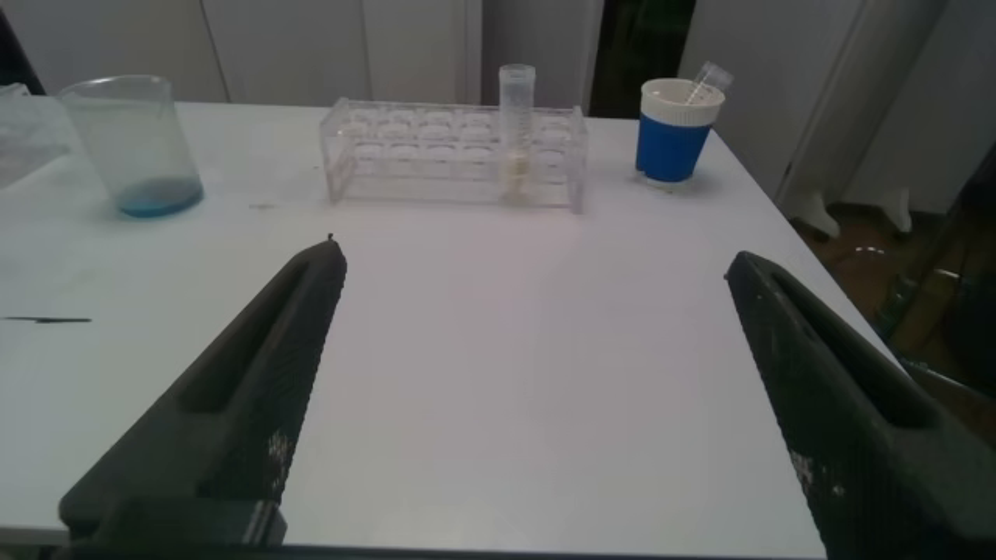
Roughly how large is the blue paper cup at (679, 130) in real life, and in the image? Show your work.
Real span ≈ 10.1 cm
Edges: (676, 181), (684, 80)
Apparent span = √((684 − 676)² + (181 − 80)²) = 101 px
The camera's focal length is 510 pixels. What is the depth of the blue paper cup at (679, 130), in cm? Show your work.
Depth = focal length × real span ÷ apparent span = 510 × 10.1 ÷ 101 = 51.0 cm
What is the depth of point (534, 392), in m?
0.313
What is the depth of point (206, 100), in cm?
138.7
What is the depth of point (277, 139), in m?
0.589
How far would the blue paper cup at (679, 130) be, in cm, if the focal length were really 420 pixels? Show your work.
Depth = focal length × real span ÷ apparent span = 420 × 10.1 ÷ 101 = 42.0 cm
